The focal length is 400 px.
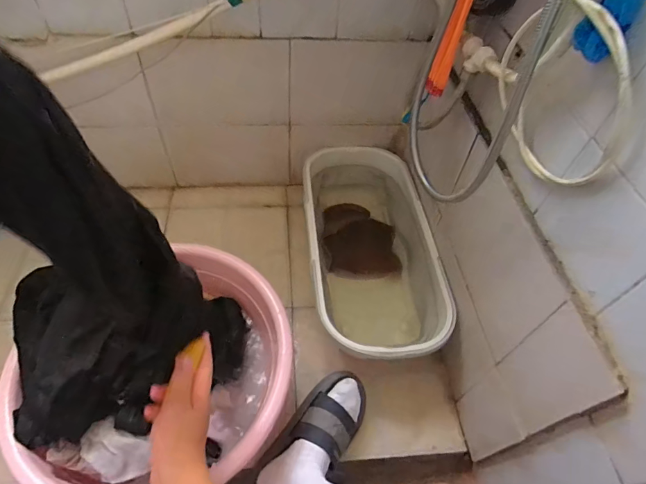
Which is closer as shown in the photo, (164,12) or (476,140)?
(476,140)

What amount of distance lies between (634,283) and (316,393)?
491mm

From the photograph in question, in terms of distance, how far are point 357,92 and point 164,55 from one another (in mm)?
402

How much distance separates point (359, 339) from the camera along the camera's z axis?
2.826 ft

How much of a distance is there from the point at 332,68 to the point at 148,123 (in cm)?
42.5

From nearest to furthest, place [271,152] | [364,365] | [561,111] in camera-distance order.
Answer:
[561,111] → [364,365] → [271,152]

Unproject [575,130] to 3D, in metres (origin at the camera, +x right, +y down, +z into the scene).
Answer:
(0.286, -0.126, 0.459)

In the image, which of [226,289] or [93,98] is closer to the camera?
[226,289]

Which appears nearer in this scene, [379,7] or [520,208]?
[520,208]

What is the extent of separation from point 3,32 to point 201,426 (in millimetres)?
797

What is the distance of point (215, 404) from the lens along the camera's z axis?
0.650 m

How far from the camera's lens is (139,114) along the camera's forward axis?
0.870 metres

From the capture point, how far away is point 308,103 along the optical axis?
2.932ft

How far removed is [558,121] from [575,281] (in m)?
0.193

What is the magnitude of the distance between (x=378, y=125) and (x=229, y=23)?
382 millimetres

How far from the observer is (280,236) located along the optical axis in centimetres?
96.1

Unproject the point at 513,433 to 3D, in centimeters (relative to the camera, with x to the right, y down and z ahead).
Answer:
(26.7, 26.9, 56.9)

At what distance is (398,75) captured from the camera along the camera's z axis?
857 millimetres

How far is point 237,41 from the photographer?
78.0 centimetres

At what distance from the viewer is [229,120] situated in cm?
92.5

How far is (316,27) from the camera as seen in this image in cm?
76.7

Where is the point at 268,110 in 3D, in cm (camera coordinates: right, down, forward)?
(-12.4, -29.8, 90.6)

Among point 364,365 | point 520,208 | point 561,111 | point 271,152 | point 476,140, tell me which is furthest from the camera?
point 271,152
